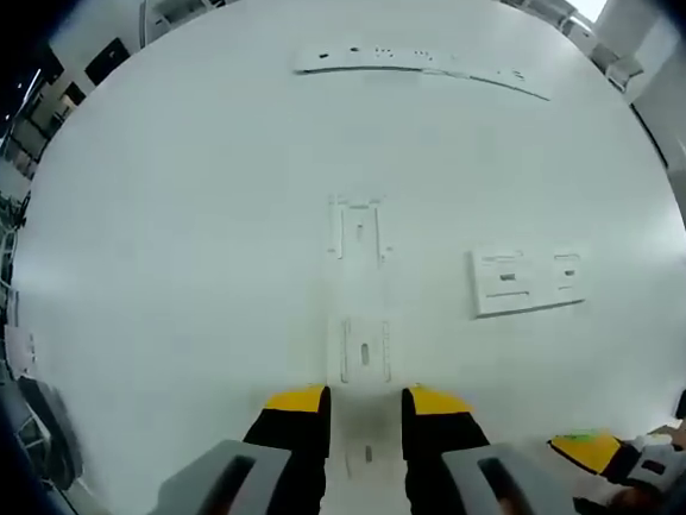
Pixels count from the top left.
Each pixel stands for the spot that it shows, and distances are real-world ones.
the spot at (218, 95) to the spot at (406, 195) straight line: 23.5 cm.
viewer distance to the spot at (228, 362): 13.6 cm.
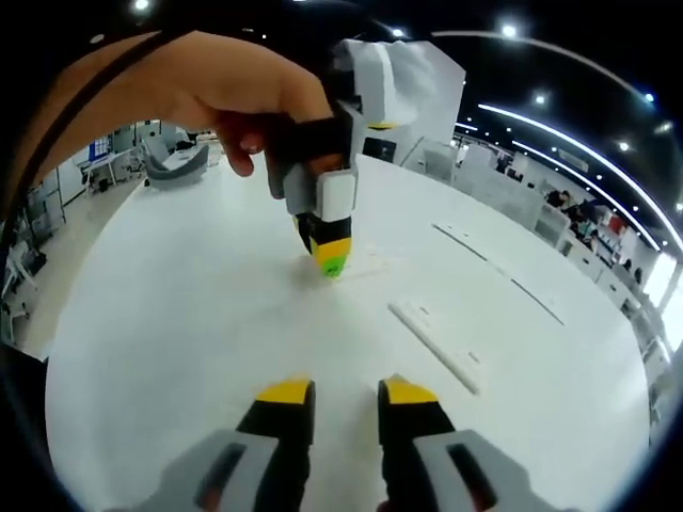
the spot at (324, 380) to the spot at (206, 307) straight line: 11.2 cm.
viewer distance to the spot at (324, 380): 13.2 cm.
